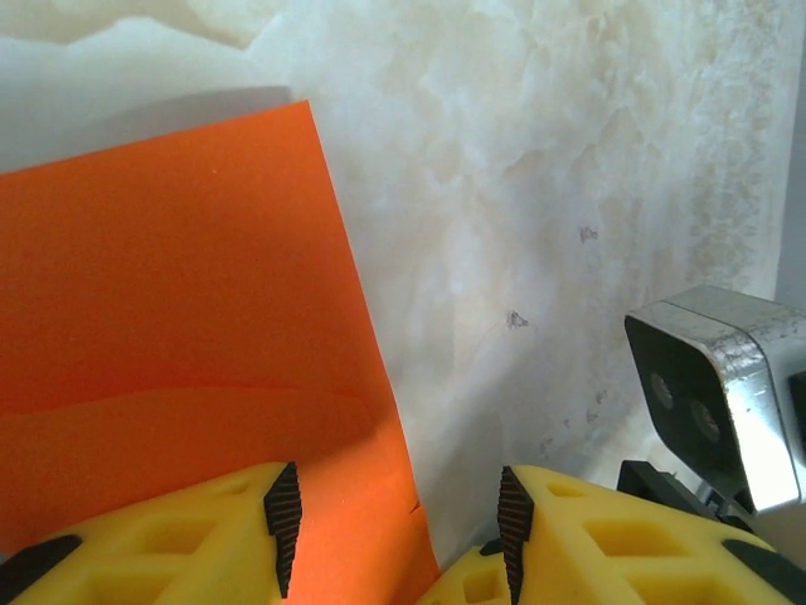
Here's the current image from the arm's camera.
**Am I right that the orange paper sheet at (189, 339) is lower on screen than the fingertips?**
no

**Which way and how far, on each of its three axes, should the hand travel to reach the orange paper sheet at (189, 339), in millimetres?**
left: 34 mm, then up: 32 mm, then back: 0 mm

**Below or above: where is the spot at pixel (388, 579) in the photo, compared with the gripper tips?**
below

